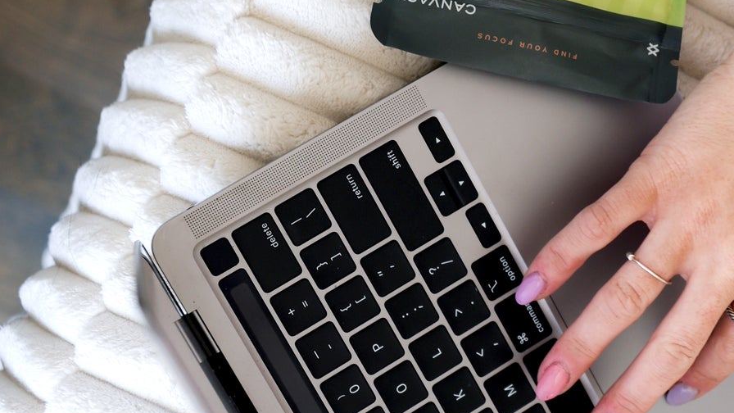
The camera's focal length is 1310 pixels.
Question: What's the biggest dimension of the shift key at (x=401, y=195)?
Answer: about 0.042 m

Question: Estimate the camera's range to the shift key at (x=401, y=195).
Answer: about 0.519 m

